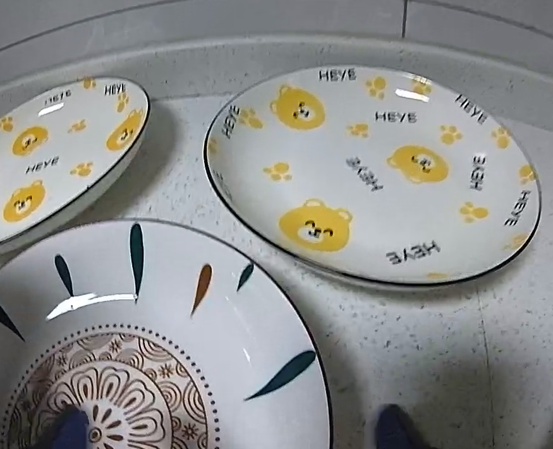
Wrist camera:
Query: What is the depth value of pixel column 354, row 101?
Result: From the lens, pixel column 354, row 101 is about 30.4 centimeters away.
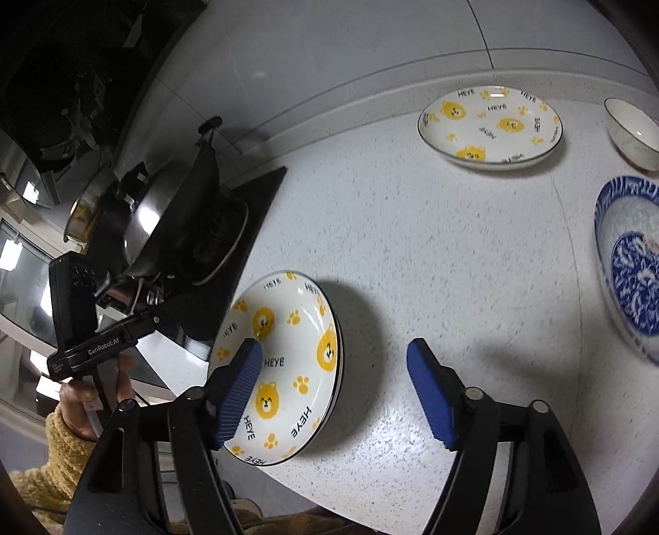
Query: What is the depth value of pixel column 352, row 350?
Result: From the lens, pixel column 352, row 350 is about 25.6 centimeters away.
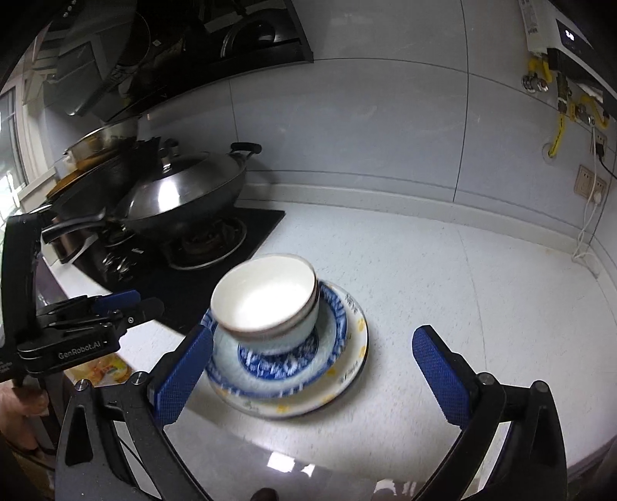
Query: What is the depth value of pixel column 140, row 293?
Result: From the lens, pixel column 140, row 293 is about 40.2 centimeters away.
